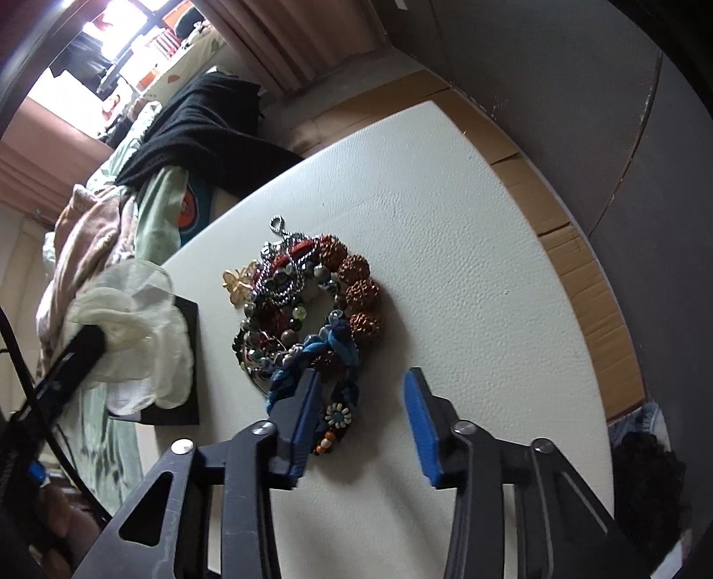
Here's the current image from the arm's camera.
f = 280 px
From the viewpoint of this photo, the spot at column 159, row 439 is 20.8 cm away.
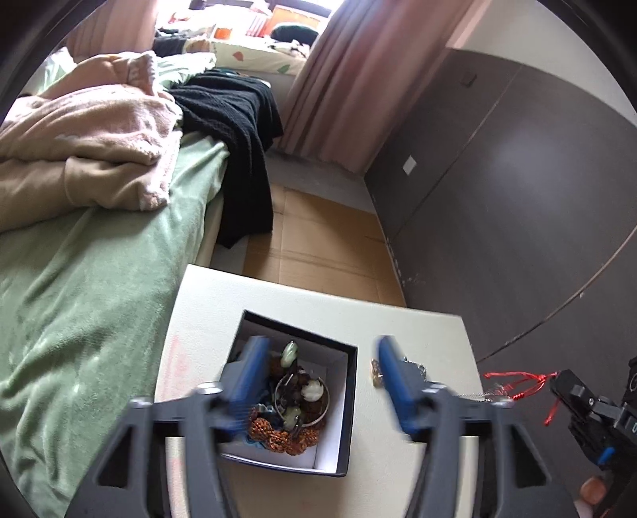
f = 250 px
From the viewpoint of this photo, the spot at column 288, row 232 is 100.8 cm away.
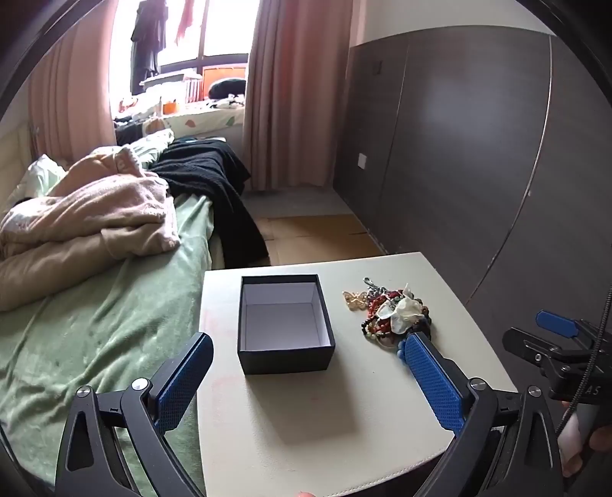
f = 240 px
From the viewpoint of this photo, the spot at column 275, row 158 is 146.1 cm away.
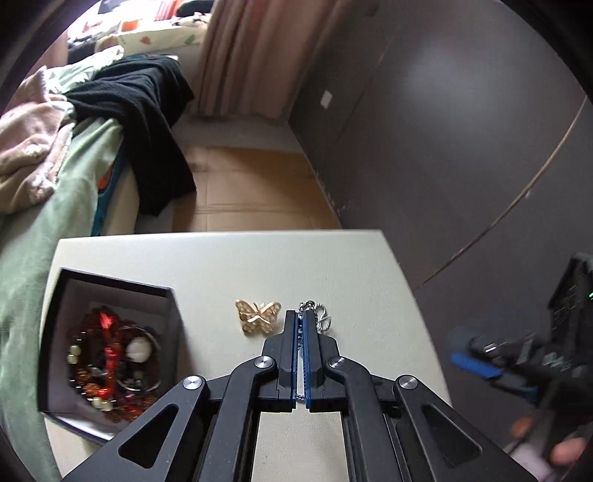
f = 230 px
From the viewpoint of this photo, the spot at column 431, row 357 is 22.6 cm away.
